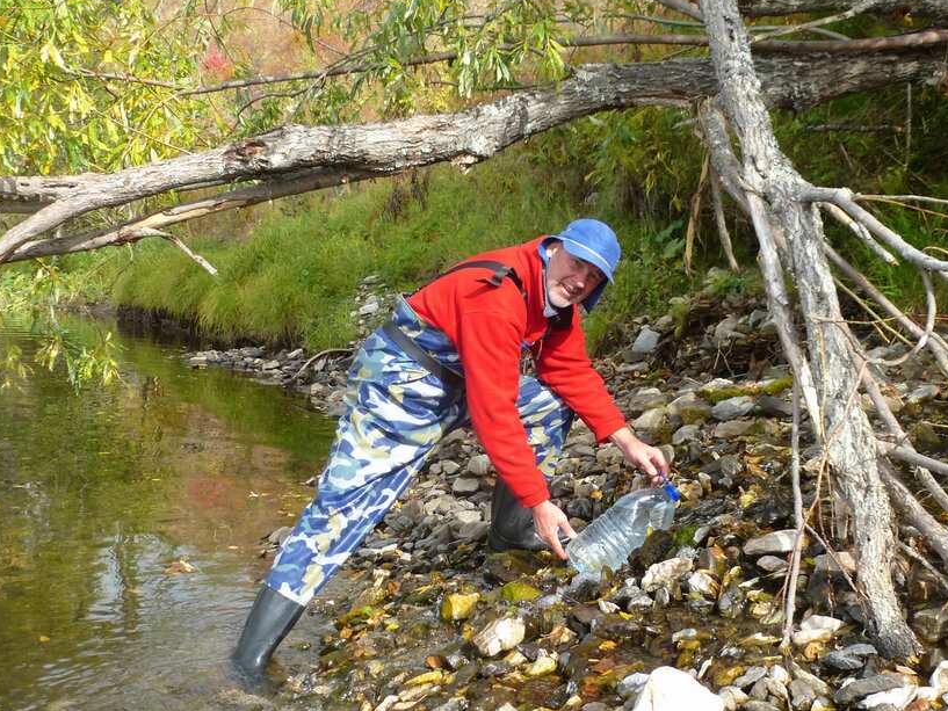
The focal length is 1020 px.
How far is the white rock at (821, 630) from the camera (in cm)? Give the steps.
Endpoints: (791, 635), (844, 624)
Actual span ~ 19.7 cm
Apparent span = sqrt((844 - 791)**2 + (635 - 624)**2) = 54 px
Depth = focal length * actual span / apparent span = 1020 * 19.7 / 54 = 372.1 cm
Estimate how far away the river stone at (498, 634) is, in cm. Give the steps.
Endpoints: (478, 651), (523, 620)
Actual span ~ 22.9 cm
Apparent span = sqrt((523 - 478)**2 + (651 - 620)**2) = 55 px
Depth = focal length * actual span / apparent span = 1020 * 22.9 / 55 = 424.7 cm
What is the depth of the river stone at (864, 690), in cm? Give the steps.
Endpoints: (833, 700), (902, 675)
Actual span ~ 23.9 cm
Apparent span = sqrt((902 - 833)**2 + (700 - 675)**2) = 73 px
Depth = focal length * actual span / apparent span = 1020 * 23.9 / 73 = 333.9 cm
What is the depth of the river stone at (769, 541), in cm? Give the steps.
Endpoints: (742, 547), (796, 540)
Actual span ~ 22.8 cm
Apparent span = sqrt((796 - 742)**2 + (547 - 540)**2) = 54 px
Depth = focal length * actual span / apparent span = 1020 * 22.8 / 54 = 430.7 cm
